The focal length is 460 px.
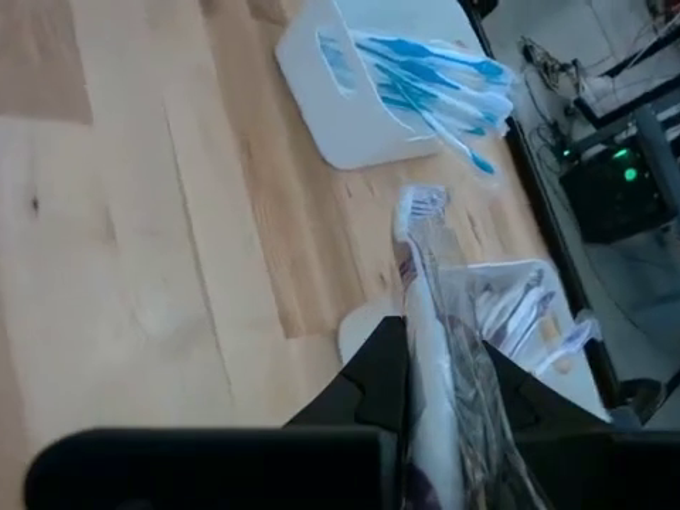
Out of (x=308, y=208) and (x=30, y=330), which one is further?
(x=308, y=208)

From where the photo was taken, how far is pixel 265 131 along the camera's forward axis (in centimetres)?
35.2

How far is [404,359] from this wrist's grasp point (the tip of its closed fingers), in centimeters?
2.9

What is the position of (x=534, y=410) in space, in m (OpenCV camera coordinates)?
(0.027, 0.021, 0.061)

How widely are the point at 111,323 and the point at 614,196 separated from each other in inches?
123.53

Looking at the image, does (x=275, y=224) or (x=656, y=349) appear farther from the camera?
(x=656, y=349)

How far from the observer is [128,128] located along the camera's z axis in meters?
0.29

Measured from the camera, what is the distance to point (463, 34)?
17.77 inches

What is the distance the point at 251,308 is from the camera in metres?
0.29

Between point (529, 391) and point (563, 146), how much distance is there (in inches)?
140.69

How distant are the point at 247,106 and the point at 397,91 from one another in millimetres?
135

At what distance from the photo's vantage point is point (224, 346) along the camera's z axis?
0.28 metres

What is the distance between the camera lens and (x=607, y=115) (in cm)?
332.0

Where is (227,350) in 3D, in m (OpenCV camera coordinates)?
(-0.066, 0.056, 0.277)

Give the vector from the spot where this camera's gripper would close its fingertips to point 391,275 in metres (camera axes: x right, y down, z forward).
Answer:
(0.024, -0.002, 0.274)

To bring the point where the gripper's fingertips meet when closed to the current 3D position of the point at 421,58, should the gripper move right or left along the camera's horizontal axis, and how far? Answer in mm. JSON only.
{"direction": "right", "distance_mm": 51}

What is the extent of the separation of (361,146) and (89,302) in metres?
0.21

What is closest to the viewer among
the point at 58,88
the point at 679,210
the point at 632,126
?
the point at 58,88

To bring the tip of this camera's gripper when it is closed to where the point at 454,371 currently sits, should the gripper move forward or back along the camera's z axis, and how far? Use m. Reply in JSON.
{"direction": "back", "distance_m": 0.032}

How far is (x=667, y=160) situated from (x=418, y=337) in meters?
3.22

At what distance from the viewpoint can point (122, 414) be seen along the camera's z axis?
23.4cm

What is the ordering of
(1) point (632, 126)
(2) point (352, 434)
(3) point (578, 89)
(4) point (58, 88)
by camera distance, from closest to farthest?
(2) point (352, 434) < (4) point (58, 88) < (1) point (632, 126) < (3) point (578, 89)

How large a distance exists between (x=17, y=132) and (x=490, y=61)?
35.8cm

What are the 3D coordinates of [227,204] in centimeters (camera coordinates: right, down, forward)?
(-7.3, -3.3, 31.1)

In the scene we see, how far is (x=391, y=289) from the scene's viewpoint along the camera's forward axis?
0.38 metres

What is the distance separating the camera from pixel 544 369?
13.78 inches

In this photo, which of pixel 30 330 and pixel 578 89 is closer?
pixel 30 330
